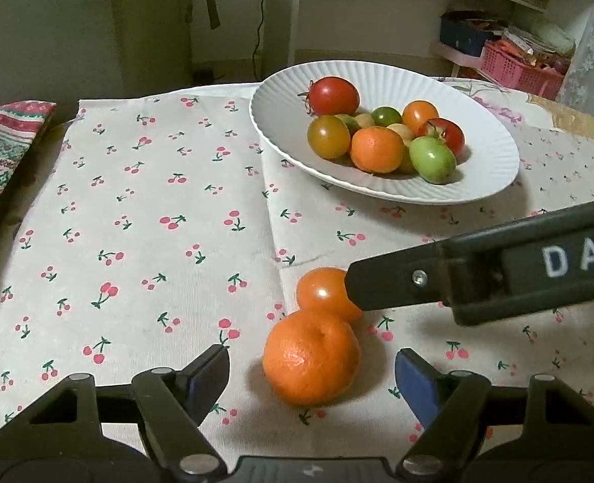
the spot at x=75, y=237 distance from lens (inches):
8.8
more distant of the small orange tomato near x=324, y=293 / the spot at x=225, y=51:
spot at x=225, y=51
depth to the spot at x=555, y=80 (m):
0.930
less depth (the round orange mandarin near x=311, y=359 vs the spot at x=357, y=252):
round orange mandarin near x=311, y=359
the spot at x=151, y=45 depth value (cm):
40.1
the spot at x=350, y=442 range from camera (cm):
15.1
